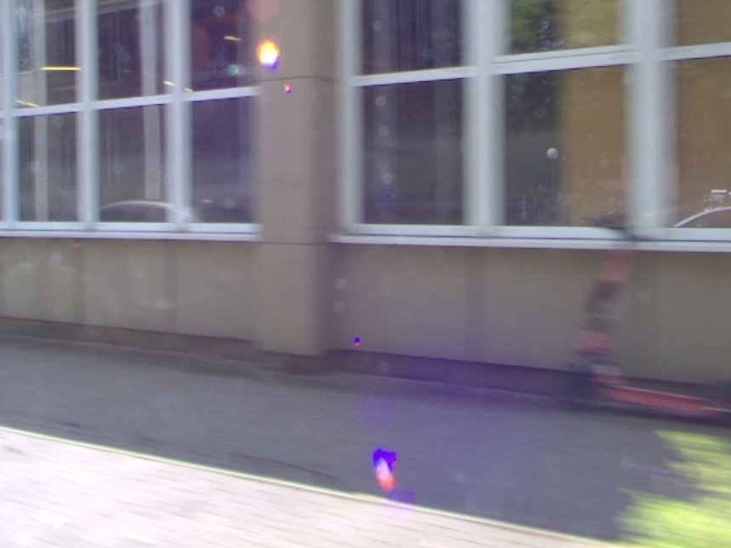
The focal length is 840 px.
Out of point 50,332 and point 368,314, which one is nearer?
point 368,314

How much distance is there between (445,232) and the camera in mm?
6480

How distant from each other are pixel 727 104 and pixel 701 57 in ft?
1.10

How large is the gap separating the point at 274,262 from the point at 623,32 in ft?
9.93

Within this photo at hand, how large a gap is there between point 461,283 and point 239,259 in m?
2.03

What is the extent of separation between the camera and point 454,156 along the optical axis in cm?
731

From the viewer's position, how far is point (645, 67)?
569 cm

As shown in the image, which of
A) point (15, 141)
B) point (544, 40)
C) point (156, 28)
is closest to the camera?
point (15, 141)

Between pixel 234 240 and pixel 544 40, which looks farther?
pixel 544 40

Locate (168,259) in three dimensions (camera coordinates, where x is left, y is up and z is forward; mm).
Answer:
(1813, 130, 7574)

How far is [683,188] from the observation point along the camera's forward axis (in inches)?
226

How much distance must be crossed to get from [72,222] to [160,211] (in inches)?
39.4

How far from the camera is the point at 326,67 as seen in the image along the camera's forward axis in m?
6.42

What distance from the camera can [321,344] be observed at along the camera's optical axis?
6.53 meters

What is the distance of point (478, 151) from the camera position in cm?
626

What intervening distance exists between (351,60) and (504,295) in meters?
2.20

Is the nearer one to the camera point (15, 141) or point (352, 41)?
point (352, 41)

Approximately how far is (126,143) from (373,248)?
9.65 ft

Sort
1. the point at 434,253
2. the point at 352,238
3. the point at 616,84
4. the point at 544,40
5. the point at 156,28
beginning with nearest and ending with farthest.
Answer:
the point at 616,84, the point at 434,253, the point at 352,238, the point at 156,28, the point at 544,40

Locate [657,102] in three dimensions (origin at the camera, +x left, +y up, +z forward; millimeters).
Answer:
(-1932, 1105, 5639)

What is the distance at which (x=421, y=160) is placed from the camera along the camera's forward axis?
747cm

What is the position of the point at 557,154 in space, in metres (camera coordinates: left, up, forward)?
(-1.58, 0.96, 7.02)

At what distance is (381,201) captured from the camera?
7.65 metres
